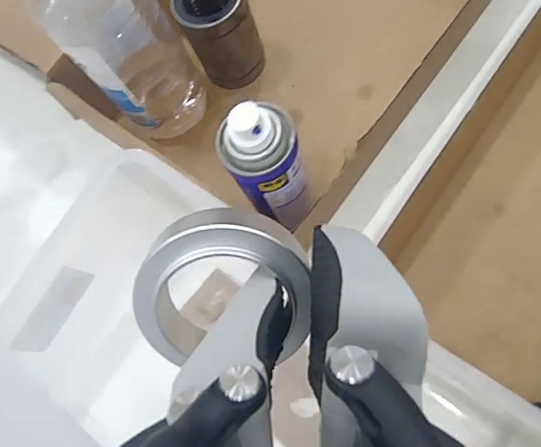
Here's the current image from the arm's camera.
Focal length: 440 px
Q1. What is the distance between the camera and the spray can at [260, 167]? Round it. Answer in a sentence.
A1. The distance between the lens and the spray can at [260, 167] is 24 centimetres.

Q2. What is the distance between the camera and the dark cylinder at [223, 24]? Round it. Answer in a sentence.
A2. The distance between the lens and the dark cylinder at [223, 24] is 30 centimetres.

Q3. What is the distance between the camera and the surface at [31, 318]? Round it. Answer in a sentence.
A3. The distance between the lens and the surface at [31, 318] is 26 centimetres.

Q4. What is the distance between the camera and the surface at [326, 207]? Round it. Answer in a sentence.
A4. The distance between the lens and the surface at [326, 207] is 28 centimetres.

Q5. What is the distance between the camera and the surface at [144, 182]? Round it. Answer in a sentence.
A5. The distance between the lens and the surface at [144, 182] is 27 centimetres.

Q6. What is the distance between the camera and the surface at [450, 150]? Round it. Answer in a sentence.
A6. The distance between the lens and the surface at [450, 150] is 26 centimetres.

